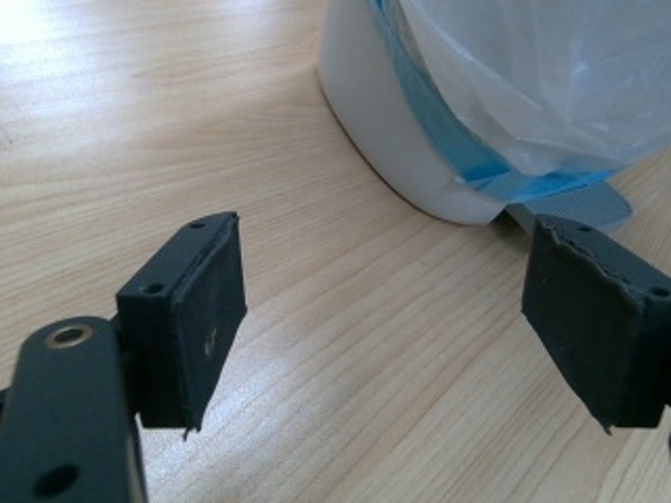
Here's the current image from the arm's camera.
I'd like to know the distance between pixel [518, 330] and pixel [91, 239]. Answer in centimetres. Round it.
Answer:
About 19 cm apart.
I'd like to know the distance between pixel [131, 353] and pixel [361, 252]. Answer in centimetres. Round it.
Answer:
About 15 cm apart.
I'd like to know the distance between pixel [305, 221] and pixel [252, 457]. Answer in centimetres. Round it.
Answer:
About 11 cm apart.
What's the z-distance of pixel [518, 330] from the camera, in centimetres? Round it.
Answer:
Somewhere near 21 cm.
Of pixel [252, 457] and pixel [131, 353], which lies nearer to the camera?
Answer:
Should be pixel [131, 353].
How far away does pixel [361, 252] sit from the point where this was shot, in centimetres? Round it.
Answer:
The depth is 22 cm.
